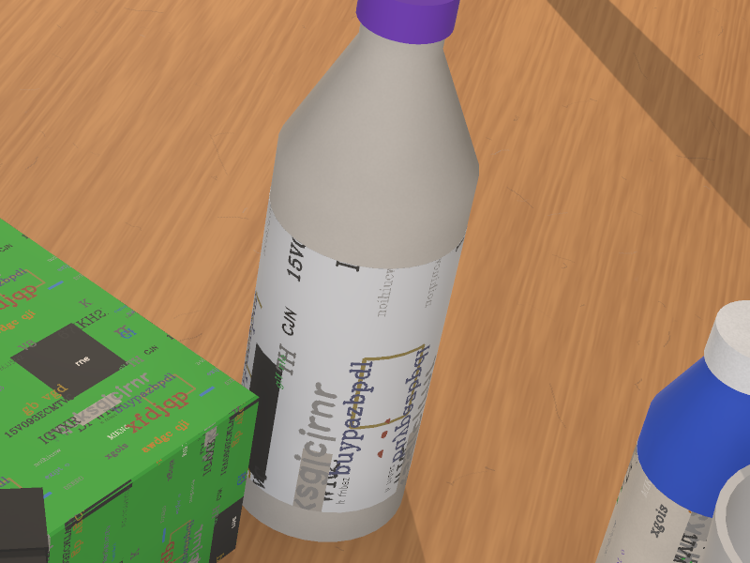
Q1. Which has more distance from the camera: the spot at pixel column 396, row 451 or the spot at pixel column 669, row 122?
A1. The spot at pixel column 669, row 122.

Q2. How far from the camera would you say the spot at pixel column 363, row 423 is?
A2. It's roughly 58.2 cm from the lens.

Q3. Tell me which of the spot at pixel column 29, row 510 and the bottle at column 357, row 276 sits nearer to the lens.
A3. The spot at pixel column 29, row 510 sits closer.

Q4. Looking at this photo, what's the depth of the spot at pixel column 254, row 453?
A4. Roughly 60.6 cm from the viewpoint.

